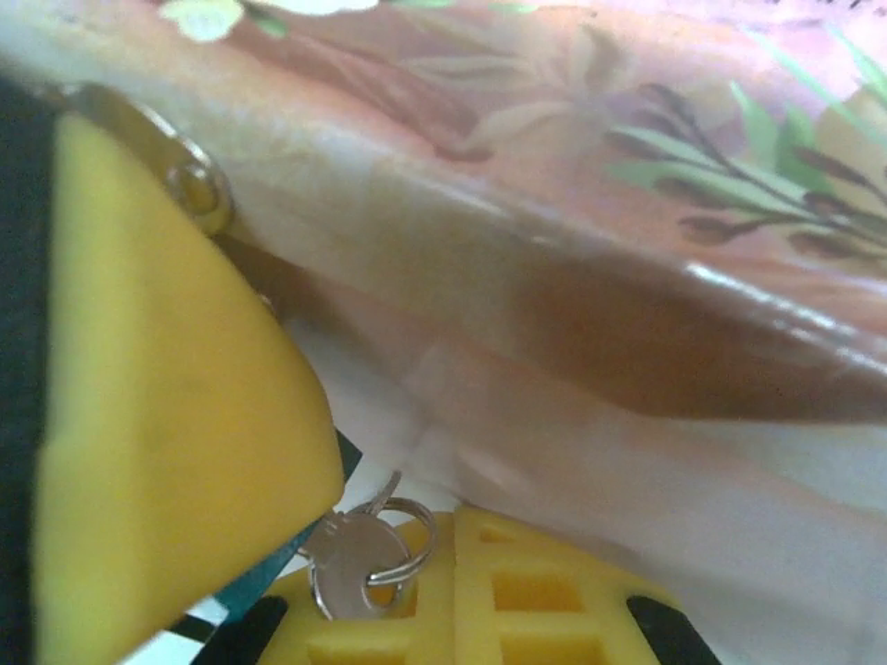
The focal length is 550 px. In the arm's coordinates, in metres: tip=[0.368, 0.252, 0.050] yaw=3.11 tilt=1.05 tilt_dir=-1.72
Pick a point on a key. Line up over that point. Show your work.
Key: pixel (343, 574)
Spot straight below the gripper: (455, 540)
Error right in the picture ≈ -0.018 m
Error up in the picture ≈ -0.010 m
Picture right, in the arm's axes = (cos(yaw), sin(yaw)) = (cos(3.11), sin(3.11)) = (-1.000, 0.032)
Picture up, in the arm's axes = (-sin(yaw), cos(yaw)) = (-0.032, -1.000)
Move = error right · picture right + error up · picture up = -0.018 · (-1.000, 0.032) + (-0.010) · (-0.032, -1.000) = (0.018, 0.009) m
Goal = tip + move = (0.368, 0.252) + (0.018, 0.009) = (0.386, 0.261) m
Distance to move = √(0.018² + 0.009²) = 0.02012 m
Lined up already (within 0.02 m)? 0.02012 ≥ 0.02, so no
